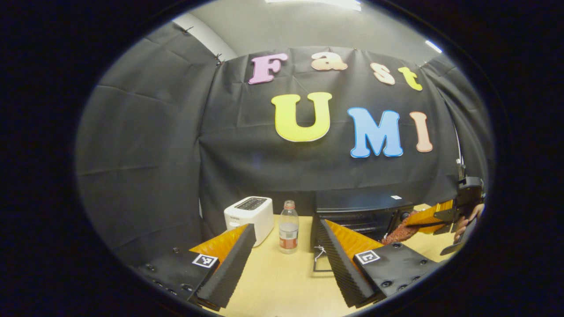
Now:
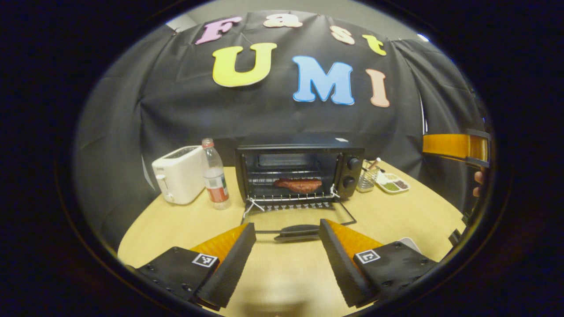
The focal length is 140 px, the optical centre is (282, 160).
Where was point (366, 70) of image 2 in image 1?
[410, 114]
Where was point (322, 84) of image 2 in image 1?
[375, 138]
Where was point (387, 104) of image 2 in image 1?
[430, 147]
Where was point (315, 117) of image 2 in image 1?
[370, 172]
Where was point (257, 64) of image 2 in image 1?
[318, 118]
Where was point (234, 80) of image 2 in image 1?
[297, 135]
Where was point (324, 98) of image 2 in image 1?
[377, 153]
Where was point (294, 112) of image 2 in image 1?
[351, 168]
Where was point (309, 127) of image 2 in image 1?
[364, 180]
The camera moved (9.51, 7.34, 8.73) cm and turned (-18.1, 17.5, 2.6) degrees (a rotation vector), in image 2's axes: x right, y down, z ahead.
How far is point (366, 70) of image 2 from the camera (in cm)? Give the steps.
Same point in image 1: (410, 114)
Lens distortion: too large to triangulate
Estimated depth: about 61.3 cm
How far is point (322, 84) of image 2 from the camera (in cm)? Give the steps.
Same point in image 1: (375, 138)
Lens distortion: too large to triangulate
Estimated depth: about 63.8 cm
